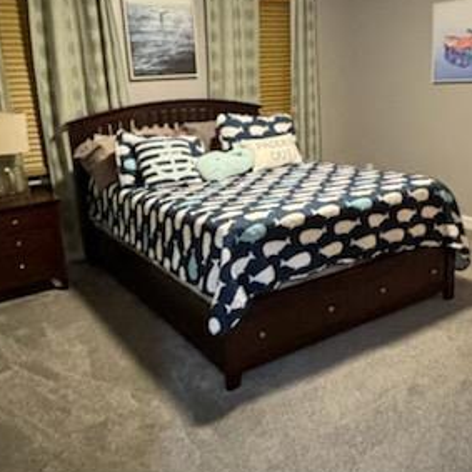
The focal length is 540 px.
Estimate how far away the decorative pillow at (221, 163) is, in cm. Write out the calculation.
Edges: (196, 168), (253, 163)
Real size ≈ 39.5 cm
Size in pixels = sqrt((253 - 196)^2 + (168 - 163)^2) = 57 px
Depth = focal length * real size / size in pixels = 540 * 39.5 / 57 = 374.2 cm
